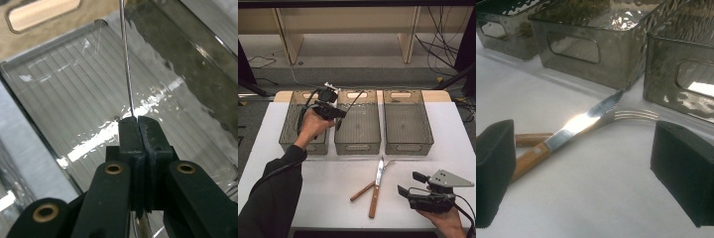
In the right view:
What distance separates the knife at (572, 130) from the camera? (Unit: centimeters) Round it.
It's 21 cm away.
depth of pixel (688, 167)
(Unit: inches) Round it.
I'd estimate 3 in.
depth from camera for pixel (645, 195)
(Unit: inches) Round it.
Its depth is about 7 in.
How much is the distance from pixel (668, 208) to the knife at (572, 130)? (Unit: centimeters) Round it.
Estimated: 10 cm.
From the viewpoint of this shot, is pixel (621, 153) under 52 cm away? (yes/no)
Yes.
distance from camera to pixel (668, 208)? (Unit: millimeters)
I'd estimate 168 mm.
